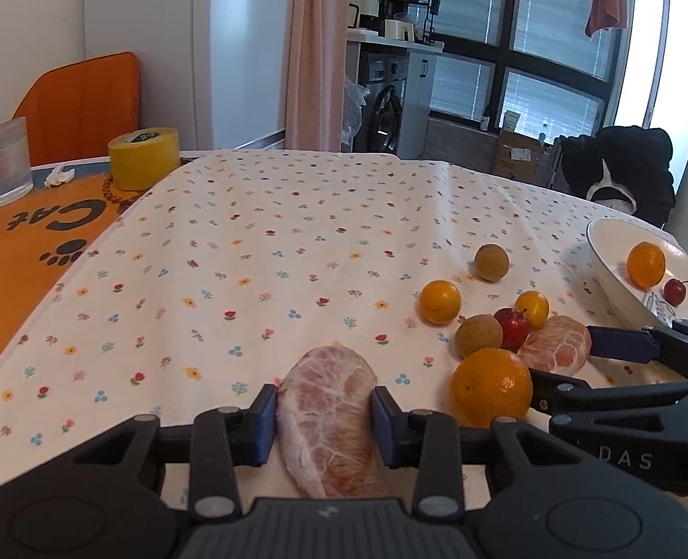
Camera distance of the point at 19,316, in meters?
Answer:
0.189
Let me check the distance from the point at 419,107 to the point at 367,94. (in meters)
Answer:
1.011
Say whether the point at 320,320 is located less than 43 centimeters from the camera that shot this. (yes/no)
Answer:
yes
